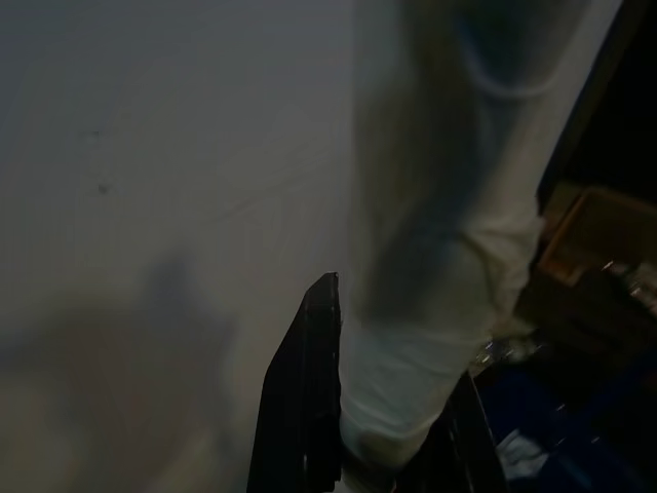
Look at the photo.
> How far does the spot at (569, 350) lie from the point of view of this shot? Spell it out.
Ninety centimetres
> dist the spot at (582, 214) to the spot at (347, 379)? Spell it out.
One hundred eighteen centimetres
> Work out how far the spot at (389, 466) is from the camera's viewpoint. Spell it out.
Seven centimetres
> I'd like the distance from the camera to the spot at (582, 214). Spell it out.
One hundred six centimetres
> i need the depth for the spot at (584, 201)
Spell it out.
One hundred four centimetres
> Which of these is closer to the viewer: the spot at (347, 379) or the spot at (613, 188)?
The spot at (347, 379)
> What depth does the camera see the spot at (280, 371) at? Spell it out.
Seven centimetres
